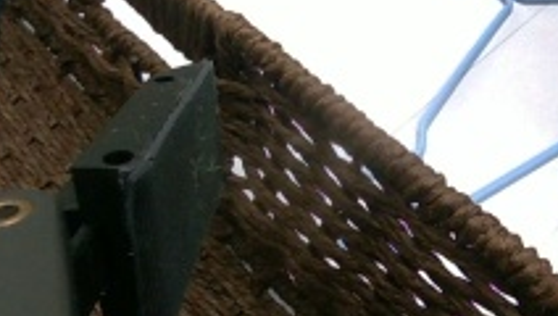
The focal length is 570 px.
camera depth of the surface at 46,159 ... 0.270 metres
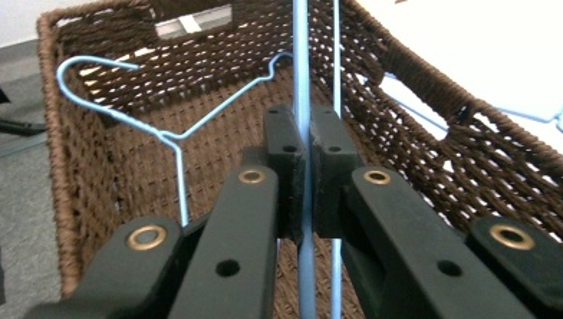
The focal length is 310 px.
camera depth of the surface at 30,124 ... 1.139 metres
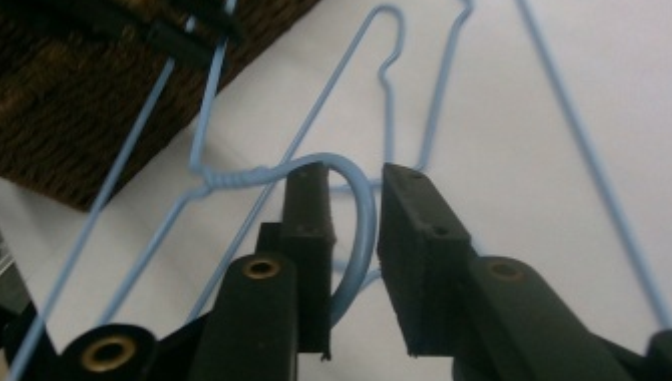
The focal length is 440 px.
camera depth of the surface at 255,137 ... 0.343 metres
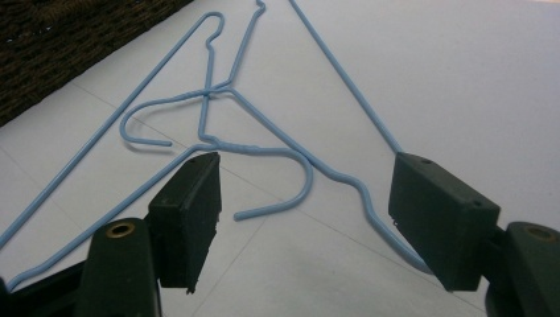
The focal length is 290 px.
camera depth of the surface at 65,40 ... 0.303 metres
